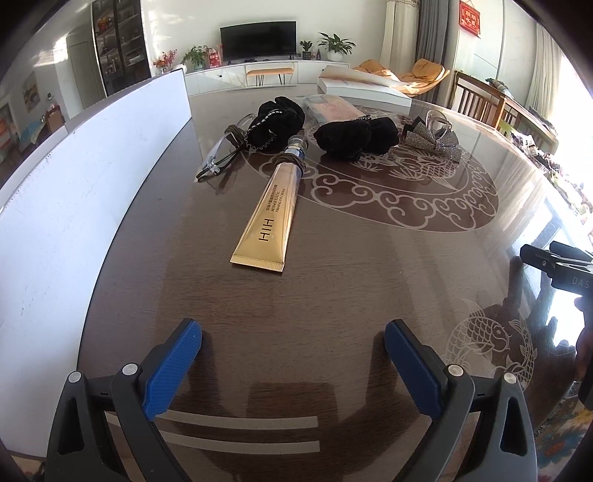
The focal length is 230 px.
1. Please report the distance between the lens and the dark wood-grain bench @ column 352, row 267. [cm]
13.9 cm.
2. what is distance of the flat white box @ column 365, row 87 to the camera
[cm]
38.5 cm.
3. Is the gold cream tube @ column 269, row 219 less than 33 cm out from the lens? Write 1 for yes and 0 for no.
1
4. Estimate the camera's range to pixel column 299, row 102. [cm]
34.3 cm.
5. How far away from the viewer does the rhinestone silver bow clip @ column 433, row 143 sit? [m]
0.230 m.
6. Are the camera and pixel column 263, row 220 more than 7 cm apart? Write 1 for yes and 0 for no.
1
